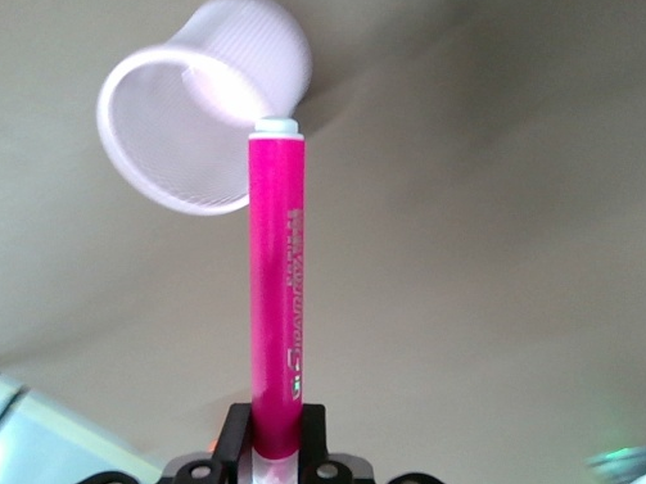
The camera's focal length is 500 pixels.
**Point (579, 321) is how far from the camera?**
I'd say 0.408 m.

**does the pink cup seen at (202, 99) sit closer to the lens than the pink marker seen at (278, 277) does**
Nope

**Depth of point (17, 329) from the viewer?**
Roughly 0.562 m.

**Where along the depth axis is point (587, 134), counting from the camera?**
I'd estimate 0.302 m.

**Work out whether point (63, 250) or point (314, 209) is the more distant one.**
Point (63, 250) lies farther out.

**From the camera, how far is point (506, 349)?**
The depth is 0.446 m.

